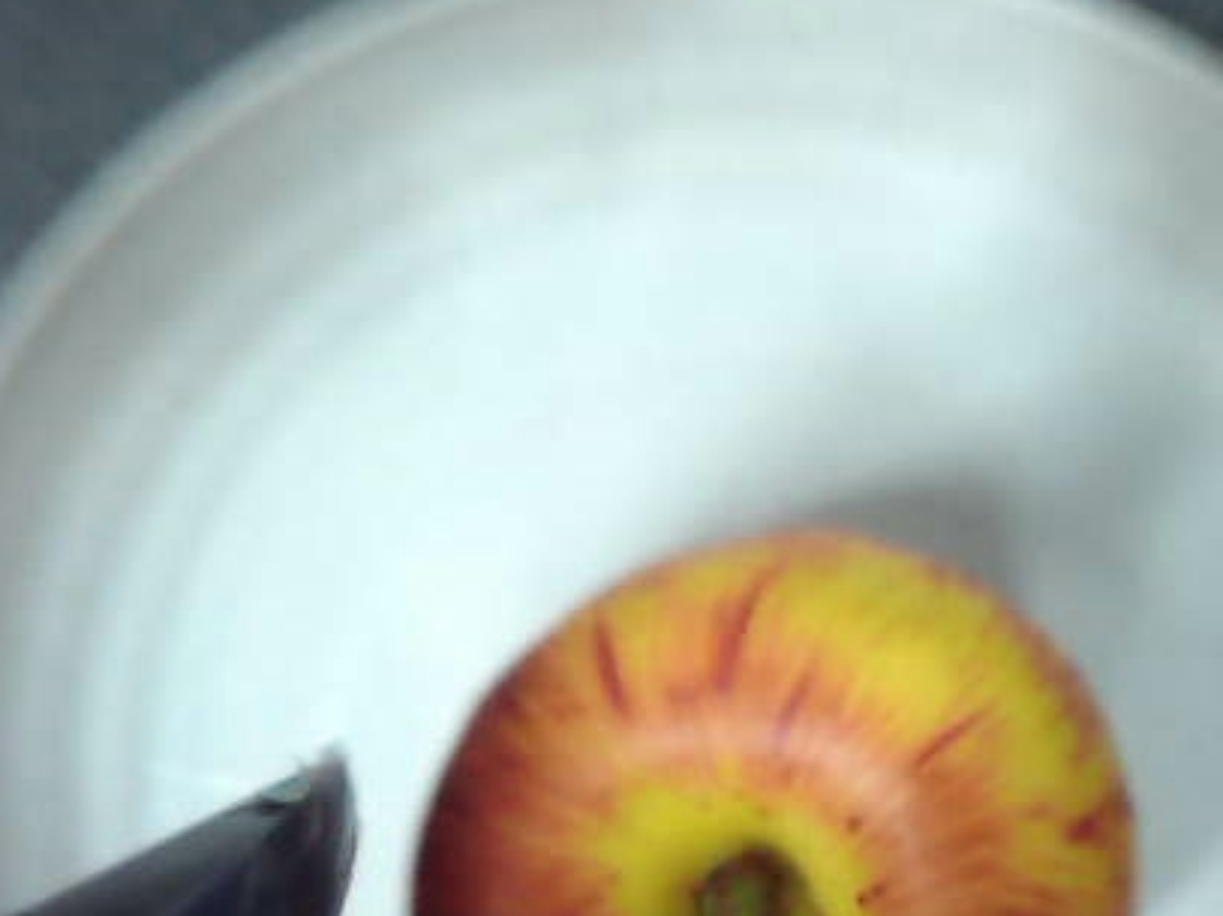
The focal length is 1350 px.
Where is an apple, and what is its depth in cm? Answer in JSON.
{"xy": [773, 866], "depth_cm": 10.9}
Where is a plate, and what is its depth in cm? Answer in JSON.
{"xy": [605, 250], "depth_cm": 16.9}
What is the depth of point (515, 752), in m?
0.11
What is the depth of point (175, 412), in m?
0.16
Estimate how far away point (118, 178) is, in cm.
17.1
